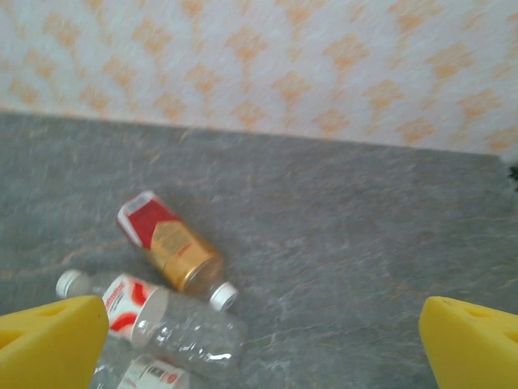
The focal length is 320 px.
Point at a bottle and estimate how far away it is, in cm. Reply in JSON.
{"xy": [188, 261], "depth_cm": 35.8}
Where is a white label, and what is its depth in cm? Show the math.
Pixel: (148, 373)
Edge pixels: (126, 372), (185, 372)
Size in the image = 185 − 126 = 59 px
Real size ≈ 5.4 cm
Depth = focal length × real size ÷ size in the image = 320 × 5.4 ÷ 59 = 29.3 cm
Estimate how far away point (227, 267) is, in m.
0.421
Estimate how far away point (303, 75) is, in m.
0.480
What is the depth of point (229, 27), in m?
0.439
